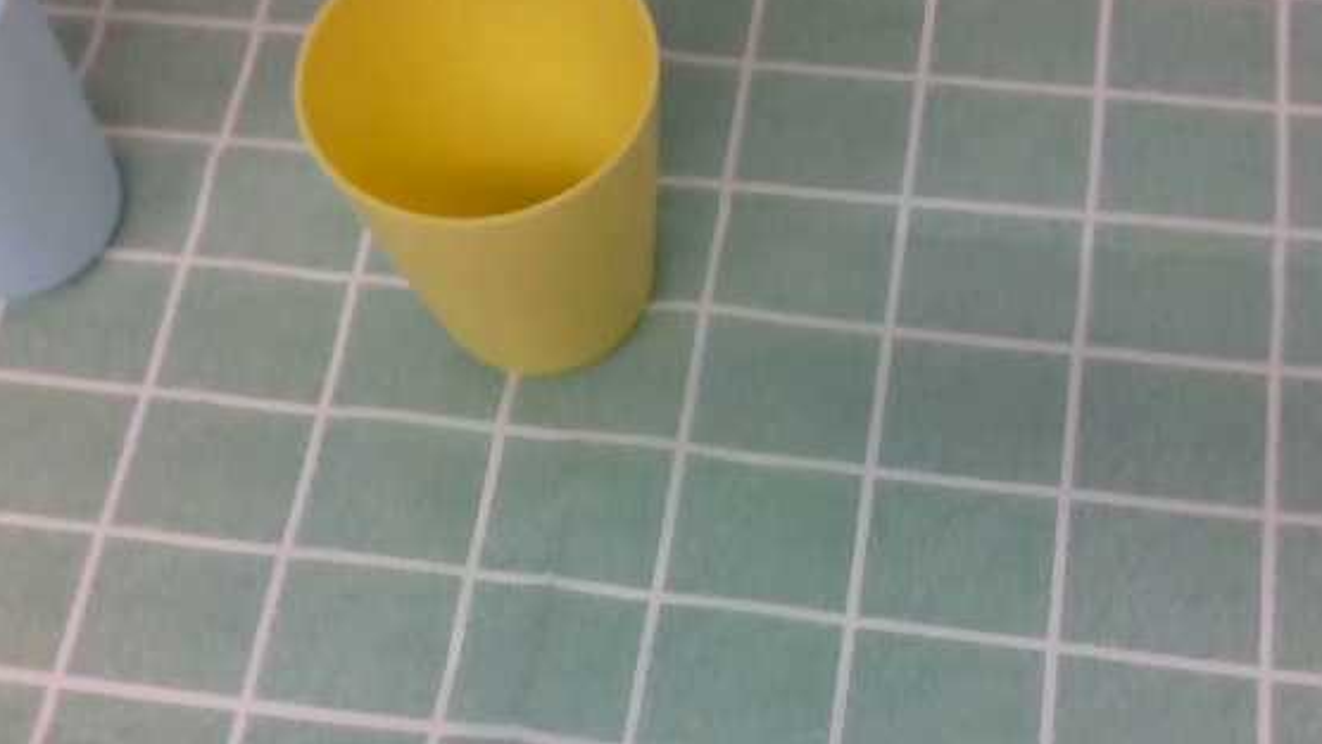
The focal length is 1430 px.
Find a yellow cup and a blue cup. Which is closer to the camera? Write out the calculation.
Yellow cup: at (488, 177), depth ≈ 38.4 cm
Blue cup: at (15, 153), depth ≈ 34.3 cm
Depths: 34.3 < 38.4
Closer: blue cup
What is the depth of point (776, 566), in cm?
35.9
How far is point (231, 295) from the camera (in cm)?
39.3
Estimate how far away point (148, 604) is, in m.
0.365
